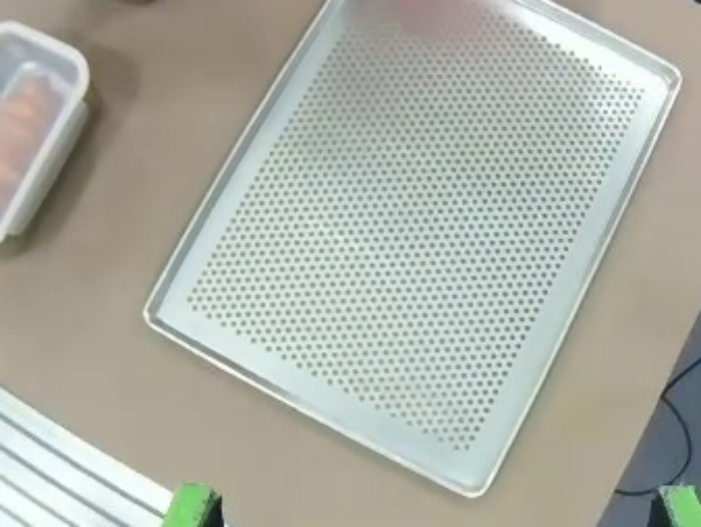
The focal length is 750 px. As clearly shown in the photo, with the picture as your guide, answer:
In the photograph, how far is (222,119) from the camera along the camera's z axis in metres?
0.63

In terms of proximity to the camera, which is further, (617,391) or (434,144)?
(434,144)

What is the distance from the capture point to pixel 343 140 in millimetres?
622

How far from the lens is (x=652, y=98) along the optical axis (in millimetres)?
609

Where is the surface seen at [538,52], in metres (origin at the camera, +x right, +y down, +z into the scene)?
(0.160, -0.185, 0.624)

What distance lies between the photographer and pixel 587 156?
1.983ft

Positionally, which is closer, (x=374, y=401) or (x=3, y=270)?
(x=374, y=401)

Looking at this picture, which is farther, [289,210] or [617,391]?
[289,210]

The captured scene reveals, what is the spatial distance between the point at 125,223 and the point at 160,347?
111 millimetres

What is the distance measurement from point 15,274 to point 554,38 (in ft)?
1.70

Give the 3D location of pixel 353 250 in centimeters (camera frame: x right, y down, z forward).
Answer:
(0.2, -1.1, 60.5)

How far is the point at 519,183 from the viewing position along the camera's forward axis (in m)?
0.60

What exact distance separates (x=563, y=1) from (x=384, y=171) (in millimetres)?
230

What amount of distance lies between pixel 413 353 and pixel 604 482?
18.6 cm

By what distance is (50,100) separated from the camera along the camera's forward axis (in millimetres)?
637

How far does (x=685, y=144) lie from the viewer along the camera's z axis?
601 mm

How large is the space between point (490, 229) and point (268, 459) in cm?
25.7

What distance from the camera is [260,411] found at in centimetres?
58.9

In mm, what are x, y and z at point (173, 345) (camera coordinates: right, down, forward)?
(-146, 66, 604)

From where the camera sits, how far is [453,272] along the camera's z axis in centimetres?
59.6

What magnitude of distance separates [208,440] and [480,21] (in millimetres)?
424
